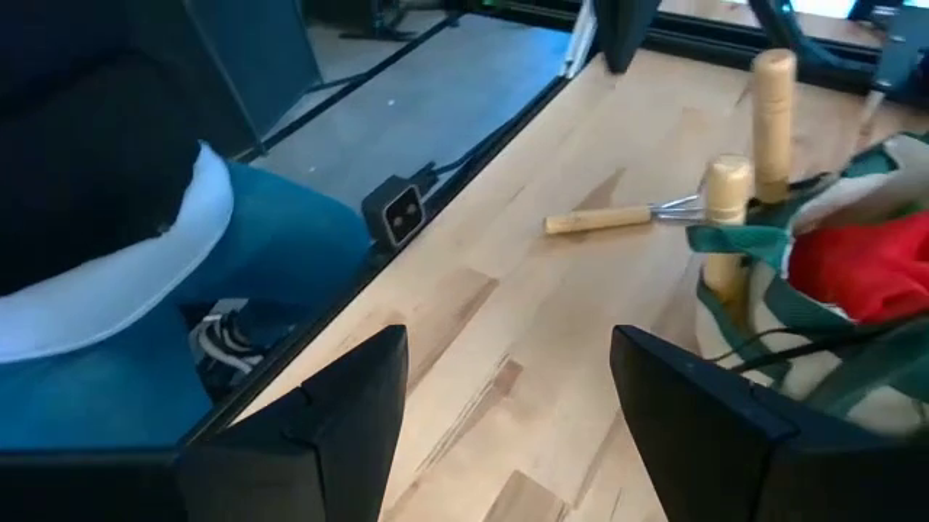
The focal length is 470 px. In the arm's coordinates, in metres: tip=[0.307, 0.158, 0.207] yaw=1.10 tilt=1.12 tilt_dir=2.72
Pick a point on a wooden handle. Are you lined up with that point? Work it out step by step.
Wooden handle: at (585, 219)
Spot straight below the gripper: below the image
Error right in the image ~ 0.069 m
Error up in the image ~ 0.248 m
Image right, in the arm's axes = (cos(yaw), sin(yaw)) = (cos(1.10), sin(1.10)) = (0.454, 0.891)
Image up, in the arm's axes = (-sin(yaw), cos(yaw)) = (-0.891, 0.454)
Move = error right * image right + error up * image up = 0.069 * (0.454, 0.891) + 0.248 * (-0.891, 0.454) = (-0.190, 0.174) m
Target = tip + move = (0.307, 0.158) + (-0.190, 0.174) = (0.117, 0.332) m
Length of the move = sqrt((-0.190)**2 + 0.174**2) = 0.258 m
Lined up (within 0.02 m)? 0.258 >= 0.02, so no
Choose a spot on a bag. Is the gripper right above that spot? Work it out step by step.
Bag: at (849, 367)
Spot straight below the gripper: below the image
Error right in the image ~ 0.125 m
Error up in the image ~ 0.030 m
Image right, in the arm's axes = (cos(yaw), sin(yaw)) = (cos(1.10), sin(1.10)) = (0.454, 0.891)
Image up, in the arm's axes = (-sin(yaw), cos(yaw)) = (-0.891, 0.454)
Move = error right * image right + error up * image up = 0.125 * (0.454, 0.891) + 0.030 * (-0.891, 0.454) = (0.030, 0.125) m
Target = tip + move = (0.307, 0.158) + (0.030, 0.125) = (0.337, 0.283) m
Length of the move = sqrt(0.030**2 + 0.125**2) = 0.129 m
Lined up (within 0.02 m)? 0.129 >= 0.02, so no
